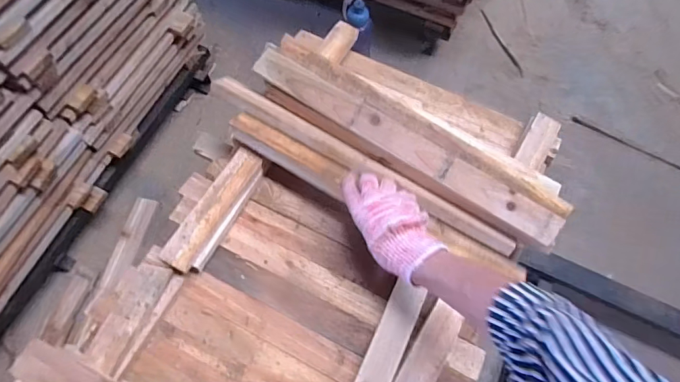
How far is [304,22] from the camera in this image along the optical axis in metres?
1.718

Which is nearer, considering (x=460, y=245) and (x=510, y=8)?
(x=460, y=245)

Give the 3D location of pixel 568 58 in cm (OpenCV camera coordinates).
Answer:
(99.7, -57.7, 189.3)

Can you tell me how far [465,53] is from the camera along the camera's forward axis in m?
1.727

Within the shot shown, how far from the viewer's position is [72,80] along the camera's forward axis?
983mm

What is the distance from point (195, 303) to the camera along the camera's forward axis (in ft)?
2.082

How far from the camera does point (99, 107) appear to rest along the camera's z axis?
1.095m

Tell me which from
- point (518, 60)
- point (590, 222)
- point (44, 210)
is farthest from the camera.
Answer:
point (518, 60)

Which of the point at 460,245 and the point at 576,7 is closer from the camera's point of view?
the point at 460,245

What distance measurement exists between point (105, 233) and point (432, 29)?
133.5cm

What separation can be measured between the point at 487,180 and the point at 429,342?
0.236 metres

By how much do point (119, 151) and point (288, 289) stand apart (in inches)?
33.14

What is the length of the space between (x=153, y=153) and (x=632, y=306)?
60.52 inches

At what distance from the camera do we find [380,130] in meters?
0.637

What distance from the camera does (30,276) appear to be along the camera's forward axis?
3.645ft

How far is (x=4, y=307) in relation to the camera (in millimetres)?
1069

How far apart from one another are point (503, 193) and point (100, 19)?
3.095 feet

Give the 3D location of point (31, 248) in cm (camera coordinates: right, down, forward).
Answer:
(-75.9, 14.2, 106.7)

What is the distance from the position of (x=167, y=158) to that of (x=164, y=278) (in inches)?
35.72

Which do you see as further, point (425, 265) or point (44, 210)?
point (44, 210)

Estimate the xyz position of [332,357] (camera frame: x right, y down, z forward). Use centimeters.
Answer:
(-1.1, 23.3, 60.9)

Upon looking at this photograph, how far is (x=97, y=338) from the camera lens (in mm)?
578

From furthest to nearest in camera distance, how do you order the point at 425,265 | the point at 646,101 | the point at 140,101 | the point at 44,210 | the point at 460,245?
1. the point at 646,101
2. the point at 140,101
3. the point at 44,210
4. the point at 460,245
5. the point at 425,265
